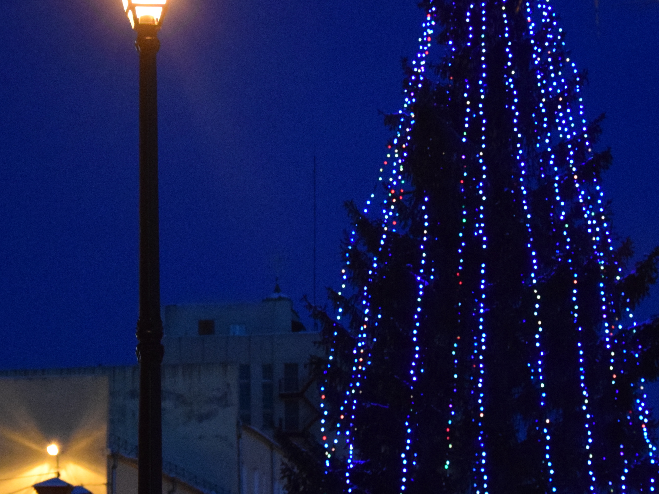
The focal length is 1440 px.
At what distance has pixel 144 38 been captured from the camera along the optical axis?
7155 millimetres

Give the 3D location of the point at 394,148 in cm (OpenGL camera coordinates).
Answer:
(82, 126, -1831)

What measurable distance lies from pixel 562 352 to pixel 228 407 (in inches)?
1309

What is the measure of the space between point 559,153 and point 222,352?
2288 inches

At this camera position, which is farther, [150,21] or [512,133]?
[512,133]

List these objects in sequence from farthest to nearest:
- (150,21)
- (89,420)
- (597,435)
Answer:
(89,420) > (597,435) > (150,21)

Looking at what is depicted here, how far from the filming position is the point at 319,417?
2058cm

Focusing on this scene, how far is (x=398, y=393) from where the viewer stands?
58.0 ft

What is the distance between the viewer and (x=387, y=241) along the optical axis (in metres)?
18.5

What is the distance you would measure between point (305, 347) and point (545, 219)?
187 feet

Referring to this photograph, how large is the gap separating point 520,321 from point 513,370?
61 cm

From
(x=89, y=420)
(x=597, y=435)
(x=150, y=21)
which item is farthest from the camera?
(x=89, y=420)

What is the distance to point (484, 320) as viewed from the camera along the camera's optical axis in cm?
1739

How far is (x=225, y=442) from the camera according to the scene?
50103mm

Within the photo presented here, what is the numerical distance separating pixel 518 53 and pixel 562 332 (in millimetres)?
3536

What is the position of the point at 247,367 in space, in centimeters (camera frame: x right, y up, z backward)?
(-413, -608, -7465)

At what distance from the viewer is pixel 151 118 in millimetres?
7098

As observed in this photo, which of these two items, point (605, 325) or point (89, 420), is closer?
point (605, 325)

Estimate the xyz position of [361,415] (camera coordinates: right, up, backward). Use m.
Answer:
(0.40, -2.10, -18.16)

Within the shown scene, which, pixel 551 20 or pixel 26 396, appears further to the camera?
pixel 26 396

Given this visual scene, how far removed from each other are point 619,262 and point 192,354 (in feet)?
186

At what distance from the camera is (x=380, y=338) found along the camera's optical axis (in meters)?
18.3

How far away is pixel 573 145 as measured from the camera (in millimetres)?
17867
